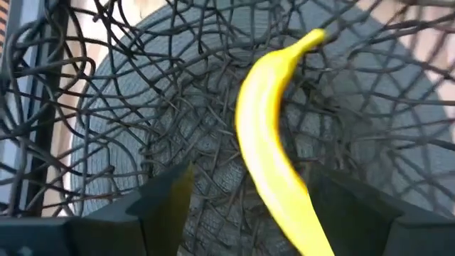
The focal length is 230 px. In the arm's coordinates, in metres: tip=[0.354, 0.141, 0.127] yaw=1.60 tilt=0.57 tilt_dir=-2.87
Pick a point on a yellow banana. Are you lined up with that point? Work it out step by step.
Yellow banana: at (280, 185)
Going straight down, the gripper lands at: (256, 172)
Gap right in the image ≈ 0.017 m
Gap up in the image ≈ -0.009 m
Image right, in the arm's axes = (cos(yaw), sin(yaw)) = (cos(1.60), sin(1.60)) = (-0.029, 1.000)
Image up, in the arm's axes = (-sin(yaw), cos(yaw)) = (-1.000, -0.029)
Move = gap right × image right + gap up × image up = 0.017 × (-0.029, 1.000) + (-0.009) × (-1.000, -0.029) = (0.009, 0.017) m
Target = tip + move = (0.354, 0.141) + (0.009, 0.017) = (0.363, 0.158) m
Distance to move = √(0.009² + 0.017²) = 0.019 m
Lined up (within 0.02 m)? 0.019 < 0.02, so yes
